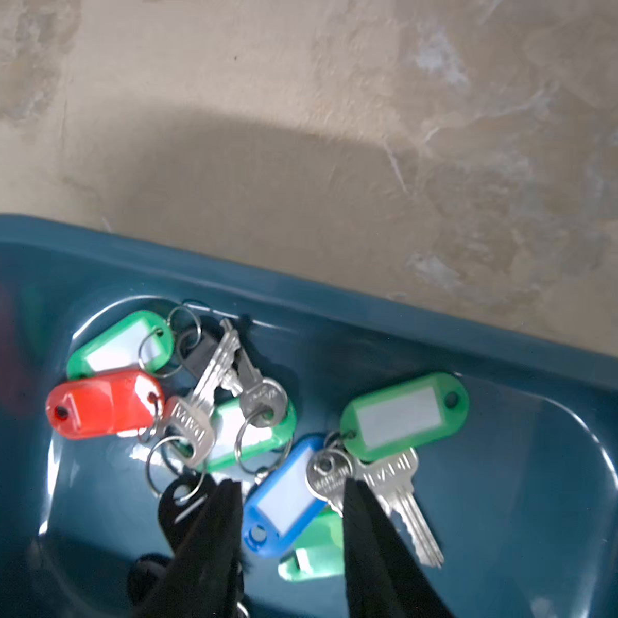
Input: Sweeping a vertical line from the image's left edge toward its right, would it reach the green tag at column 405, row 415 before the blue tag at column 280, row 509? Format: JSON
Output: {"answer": "no"}
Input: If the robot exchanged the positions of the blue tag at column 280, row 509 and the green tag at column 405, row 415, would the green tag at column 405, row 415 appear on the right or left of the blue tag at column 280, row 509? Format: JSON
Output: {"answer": "left"}
